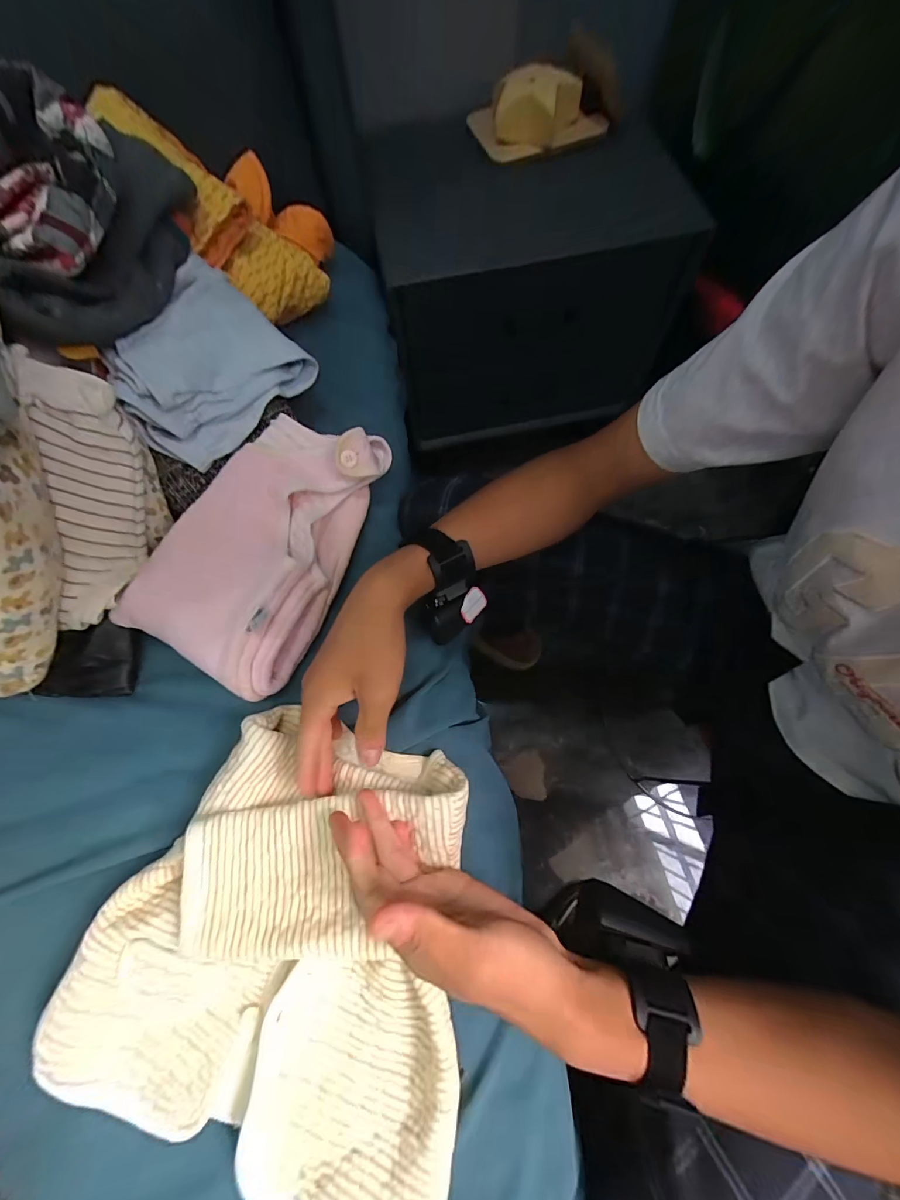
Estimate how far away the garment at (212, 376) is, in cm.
38.6
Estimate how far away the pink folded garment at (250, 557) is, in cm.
36.6
